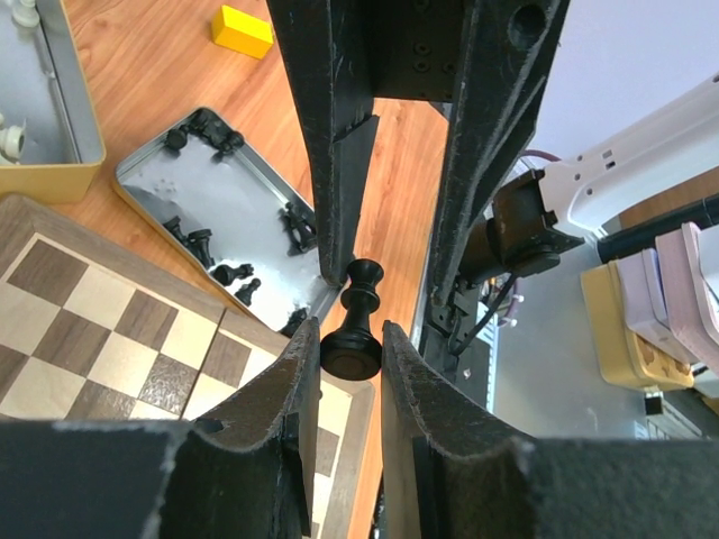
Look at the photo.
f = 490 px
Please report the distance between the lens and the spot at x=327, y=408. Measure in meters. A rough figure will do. 0.36 meters
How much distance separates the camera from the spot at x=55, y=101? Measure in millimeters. 333 millimeters
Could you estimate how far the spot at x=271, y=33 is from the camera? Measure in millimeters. 463 millimeters
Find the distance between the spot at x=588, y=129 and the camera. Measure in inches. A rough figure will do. 29 inches
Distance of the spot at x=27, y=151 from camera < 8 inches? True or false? False
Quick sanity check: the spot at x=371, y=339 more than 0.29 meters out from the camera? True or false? False
